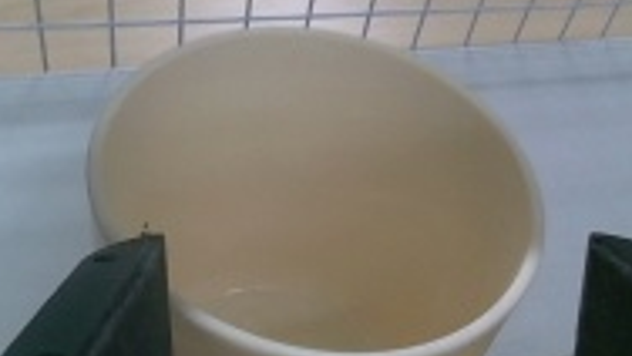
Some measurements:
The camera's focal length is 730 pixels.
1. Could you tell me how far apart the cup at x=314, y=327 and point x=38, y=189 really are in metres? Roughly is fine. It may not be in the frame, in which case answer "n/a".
0.10 metres.
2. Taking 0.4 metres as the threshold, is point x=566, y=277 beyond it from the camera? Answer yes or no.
No.
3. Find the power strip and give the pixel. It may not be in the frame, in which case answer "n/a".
n/a
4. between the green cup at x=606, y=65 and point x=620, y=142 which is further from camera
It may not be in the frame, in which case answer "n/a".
n/a
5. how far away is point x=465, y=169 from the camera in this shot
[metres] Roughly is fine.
0.17 metres.
